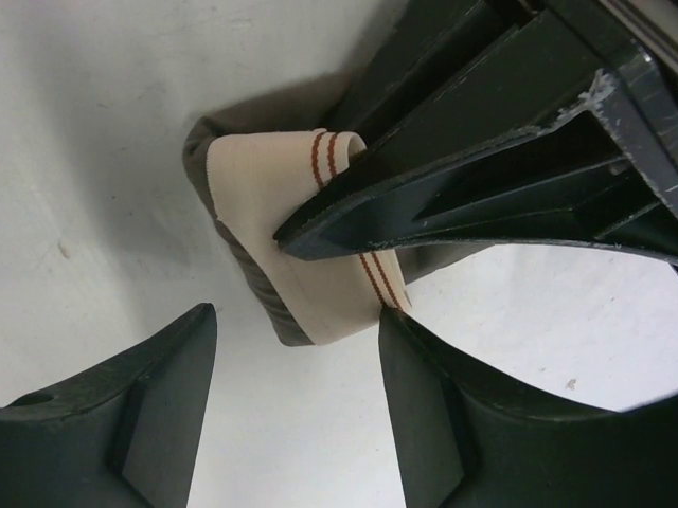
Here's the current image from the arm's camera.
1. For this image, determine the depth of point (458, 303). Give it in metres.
approx. 0.228 m
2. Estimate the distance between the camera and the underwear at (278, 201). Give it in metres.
approx. 0.117 m
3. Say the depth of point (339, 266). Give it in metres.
approx. 0.135 m
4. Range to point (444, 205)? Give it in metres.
approx. 0.115 m
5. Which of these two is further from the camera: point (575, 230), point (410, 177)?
point (575, 230)
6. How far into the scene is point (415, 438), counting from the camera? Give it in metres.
approx. 0.099 m
